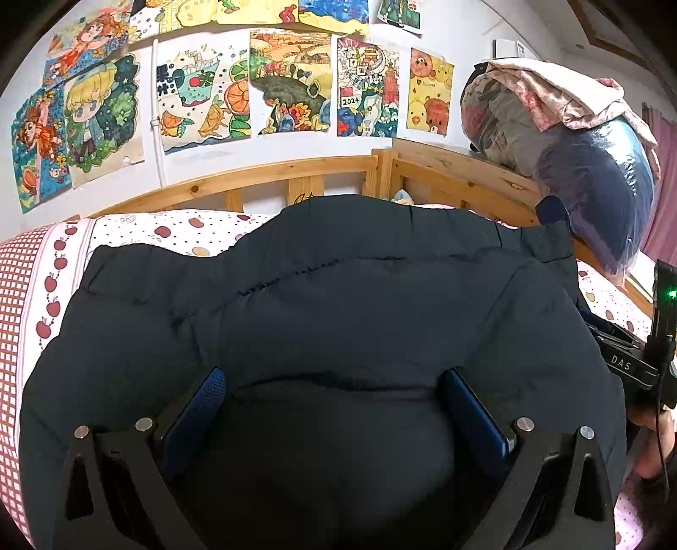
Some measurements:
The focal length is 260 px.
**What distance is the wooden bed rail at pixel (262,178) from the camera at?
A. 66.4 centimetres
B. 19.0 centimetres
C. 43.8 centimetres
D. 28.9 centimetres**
A

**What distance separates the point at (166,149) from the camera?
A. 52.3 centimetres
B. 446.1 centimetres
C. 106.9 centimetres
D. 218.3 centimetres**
A

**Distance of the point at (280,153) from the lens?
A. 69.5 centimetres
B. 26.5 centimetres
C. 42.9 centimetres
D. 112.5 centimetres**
A

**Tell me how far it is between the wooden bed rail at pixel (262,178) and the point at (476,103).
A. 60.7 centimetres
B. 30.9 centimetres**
A

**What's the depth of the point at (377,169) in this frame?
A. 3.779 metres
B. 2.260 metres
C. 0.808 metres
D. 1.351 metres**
C

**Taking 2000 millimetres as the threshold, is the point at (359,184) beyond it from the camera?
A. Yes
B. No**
B

